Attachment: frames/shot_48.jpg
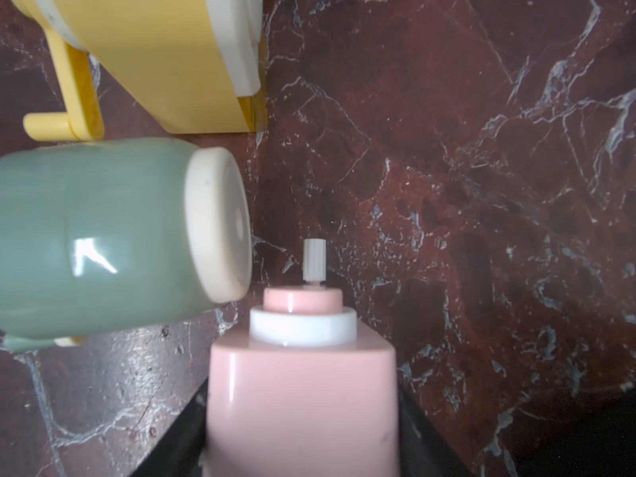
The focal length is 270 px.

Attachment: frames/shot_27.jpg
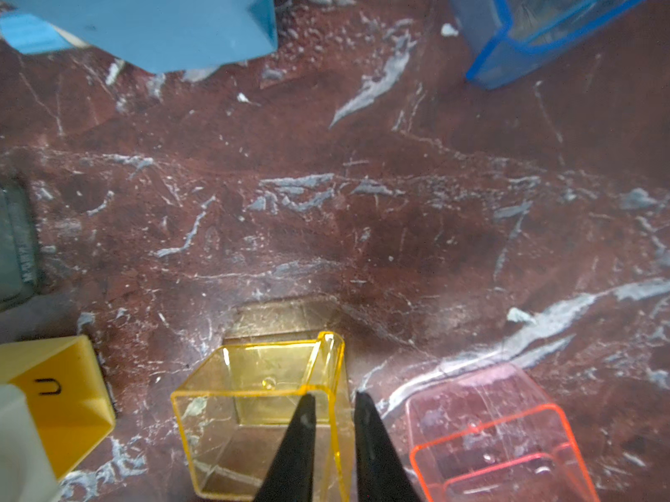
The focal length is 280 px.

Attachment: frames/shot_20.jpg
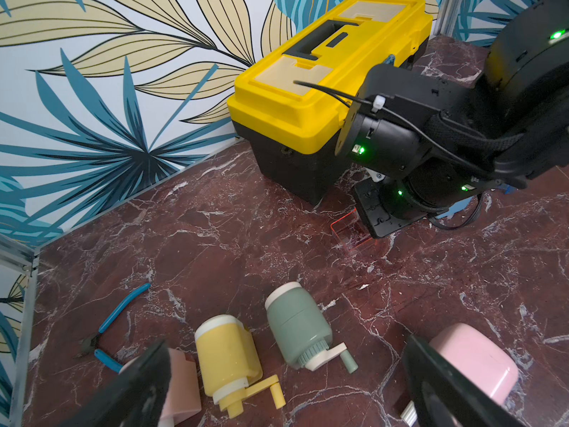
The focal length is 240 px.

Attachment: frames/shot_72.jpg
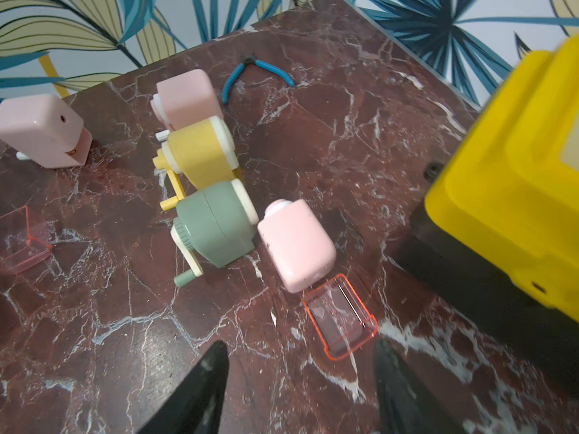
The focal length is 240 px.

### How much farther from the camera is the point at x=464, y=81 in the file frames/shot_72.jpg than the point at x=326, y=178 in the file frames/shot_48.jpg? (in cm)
24.0 centimeters

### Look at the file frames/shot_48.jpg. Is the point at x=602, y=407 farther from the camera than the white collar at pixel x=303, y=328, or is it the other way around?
The point at x=602, y=407

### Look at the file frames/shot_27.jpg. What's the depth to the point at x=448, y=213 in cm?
Roughly 10.7 centimeters

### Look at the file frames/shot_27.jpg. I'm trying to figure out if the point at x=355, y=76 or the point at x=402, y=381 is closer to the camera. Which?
The point at x=355, y=76

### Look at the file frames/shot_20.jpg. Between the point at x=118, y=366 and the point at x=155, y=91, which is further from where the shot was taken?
The point at x=155, y=91

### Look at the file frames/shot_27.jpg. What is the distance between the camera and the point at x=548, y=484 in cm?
Roughly 12.9 centimeters

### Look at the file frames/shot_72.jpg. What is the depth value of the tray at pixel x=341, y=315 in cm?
Roughly 26.5 centimeters

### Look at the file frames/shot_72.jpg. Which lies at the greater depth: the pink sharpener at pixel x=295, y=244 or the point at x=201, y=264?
The point at x=201, y=264

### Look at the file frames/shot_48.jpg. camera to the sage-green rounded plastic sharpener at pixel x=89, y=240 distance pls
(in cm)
Roughly 6.3 centimeters

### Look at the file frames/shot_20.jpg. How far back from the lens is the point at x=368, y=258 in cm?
Roughly 35.7 centimeters

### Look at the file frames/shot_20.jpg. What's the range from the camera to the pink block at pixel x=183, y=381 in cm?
Roughly 27.1 centimeters

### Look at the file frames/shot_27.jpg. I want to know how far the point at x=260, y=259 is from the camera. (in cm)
Roughly 11.8 centimeters

